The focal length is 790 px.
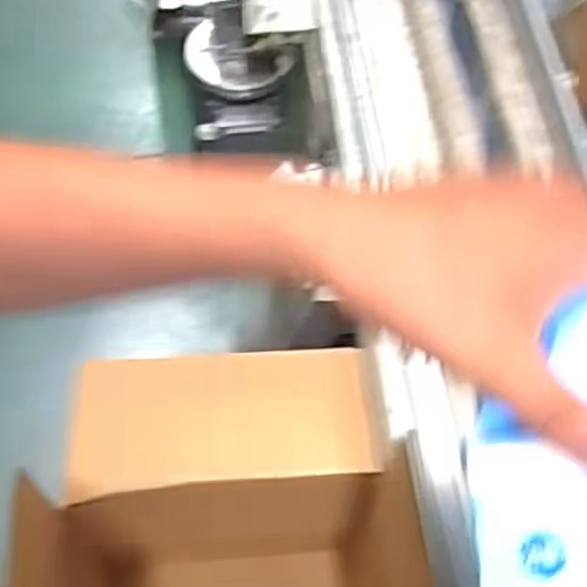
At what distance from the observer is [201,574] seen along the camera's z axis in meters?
0.828

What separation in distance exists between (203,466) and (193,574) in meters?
0.269

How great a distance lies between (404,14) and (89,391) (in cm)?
46.0

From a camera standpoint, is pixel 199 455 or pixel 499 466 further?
pixel 199 455

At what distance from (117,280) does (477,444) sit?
0.151 meters

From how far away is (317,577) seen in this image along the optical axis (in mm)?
822

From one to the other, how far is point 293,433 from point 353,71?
33.2 centimetres

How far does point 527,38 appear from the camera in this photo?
2.497 ft

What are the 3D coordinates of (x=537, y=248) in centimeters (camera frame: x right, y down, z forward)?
(8.3, -1.6, 27.5)

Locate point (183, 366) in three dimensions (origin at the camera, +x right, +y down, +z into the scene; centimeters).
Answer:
(-9.3, 6.2, 67.0)

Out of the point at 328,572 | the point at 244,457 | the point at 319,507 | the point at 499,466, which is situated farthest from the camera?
the point at 328,572

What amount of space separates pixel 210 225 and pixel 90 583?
635mm

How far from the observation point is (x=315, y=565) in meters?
0.828

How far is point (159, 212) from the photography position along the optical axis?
11.74 inches

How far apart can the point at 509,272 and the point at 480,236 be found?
0.053 ft

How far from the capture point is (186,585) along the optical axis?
821mm

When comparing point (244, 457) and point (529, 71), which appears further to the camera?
point (529, 71)

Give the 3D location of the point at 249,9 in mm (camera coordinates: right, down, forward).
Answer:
(-45, -290, 802)

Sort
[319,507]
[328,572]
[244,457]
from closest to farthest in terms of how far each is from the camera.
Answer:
[244,457], [319,507], [328,572]

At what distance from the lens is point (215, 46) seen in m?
1.004

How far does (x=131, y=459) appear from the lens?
61.0cm

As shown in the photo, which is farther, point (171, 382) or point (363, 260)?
point (171, 382)

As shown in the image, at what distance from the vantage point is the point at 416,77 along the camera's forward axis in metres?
0.744
